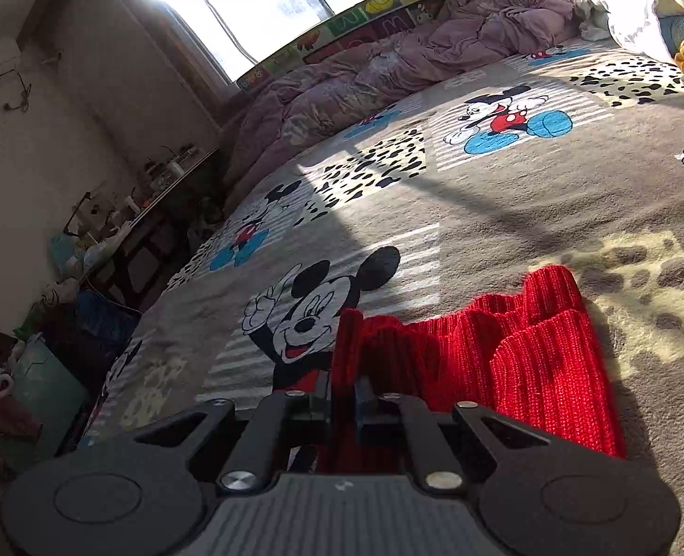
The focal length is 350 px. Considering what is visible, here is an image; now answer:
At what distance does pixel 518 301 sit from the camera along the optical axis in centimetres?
24.2

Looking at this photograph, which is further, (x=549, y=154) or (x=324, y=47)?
(x=324, y=47)

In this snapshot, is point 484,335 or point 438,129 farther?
point 438,129

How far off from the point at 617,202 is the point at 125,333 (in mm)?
1483

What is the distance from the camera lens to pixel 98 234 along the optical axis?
1450 mm

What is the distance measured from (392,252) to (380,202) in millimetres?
149

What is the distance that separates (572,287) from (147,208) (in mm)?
1493

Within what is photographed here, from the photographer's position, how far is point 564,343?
0.170 meters

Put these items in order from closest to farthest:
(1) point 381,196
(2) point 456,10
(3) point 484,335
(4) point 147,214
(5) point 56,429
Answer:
(3) point 484,335 → (1) point 381,196 → (5) point 56,429 → (2) point 456,10 → (4) point 147,214

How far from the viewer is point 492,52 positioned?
0.917 m

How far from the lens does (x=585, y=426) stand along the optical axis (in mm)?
125

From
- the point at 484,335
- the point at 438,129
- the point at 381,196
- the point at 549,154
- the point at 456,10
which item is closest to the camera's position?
the point at 484,335

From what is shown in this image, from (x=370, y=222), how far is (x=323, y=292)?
0.427 ft

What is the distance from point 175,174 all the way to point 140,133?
1.855 feet

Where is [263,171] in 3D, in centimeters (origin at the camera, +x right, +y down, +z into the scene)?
(-30.8, -42.1, 131.0)

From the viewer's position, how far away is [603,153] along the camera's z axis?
30.9 centimetres

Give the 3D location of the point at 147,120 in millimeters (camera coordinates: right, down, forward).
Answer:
(-1148, -950, 1686)

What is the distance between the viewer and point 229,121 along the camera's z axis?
1646mm

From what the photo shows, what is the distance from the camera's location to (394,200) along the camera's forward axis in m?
0.490

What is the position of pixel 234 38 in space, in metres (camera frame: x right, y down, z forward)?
(-0.534, -1.207, 1.378)

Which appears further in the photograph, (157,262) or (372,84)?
(157,262)

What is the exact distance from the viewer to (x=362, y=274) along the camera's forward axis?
0.392m

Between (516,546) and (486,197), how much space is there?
38.7 centimetres
